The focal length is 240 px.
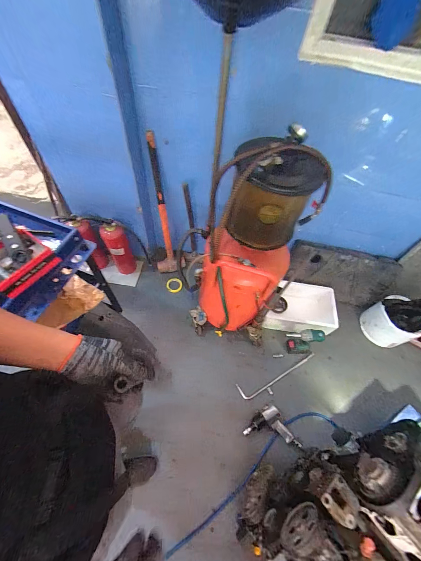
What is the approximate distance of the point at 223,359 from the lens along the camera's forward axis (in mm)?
1424

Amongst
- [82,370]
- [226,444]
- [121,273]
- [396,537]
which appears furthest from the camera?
[121,273]

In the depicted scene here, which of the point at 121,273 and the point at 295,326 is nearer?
the point at 295,326

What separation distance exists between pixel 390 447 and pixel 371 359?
90.6 cm

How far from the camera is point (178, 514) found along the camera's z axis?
1.091m

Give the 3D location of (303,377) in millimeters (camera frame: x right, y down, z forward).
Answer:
(531, 557, 1393)

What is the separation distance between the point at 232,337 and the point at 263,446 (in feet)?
1.829

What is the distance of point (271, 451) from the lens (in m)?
1.206

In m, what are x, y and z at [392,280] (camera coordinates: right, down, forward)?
(1.105, -0.001, 1.478)

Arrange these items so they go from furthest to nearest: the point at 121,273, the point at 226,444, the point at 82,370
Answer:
the point at 121,273, the point at 226,444, the point at 82,370

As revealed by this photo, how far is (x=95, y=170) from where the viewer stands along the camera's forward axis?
1249mm

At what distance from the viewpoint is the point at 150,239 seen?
153.9 centimetres

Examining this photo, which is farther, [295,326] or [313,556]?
[295,326]

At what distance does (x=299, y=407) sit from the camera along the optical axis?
1283 mm

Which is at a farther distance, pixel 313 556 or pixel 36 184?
pixel 36 184

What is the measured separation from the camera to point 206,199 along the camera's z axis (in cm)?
137.9

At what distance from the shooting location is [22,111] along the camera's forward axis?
1002 millimetres

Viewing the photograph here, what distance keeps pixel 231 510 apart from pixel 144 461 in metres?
0.444

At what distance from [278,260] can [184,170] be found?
0.681m

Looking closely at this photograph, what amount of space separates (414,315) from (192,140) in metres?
1.539

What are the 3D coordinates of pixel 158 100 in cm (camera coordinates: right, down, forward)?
(-19.3, -67.3, 91.2)

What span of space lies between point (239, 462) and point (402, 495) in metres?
0.776

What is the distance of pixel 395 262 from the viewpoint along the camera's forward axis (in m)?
1.411
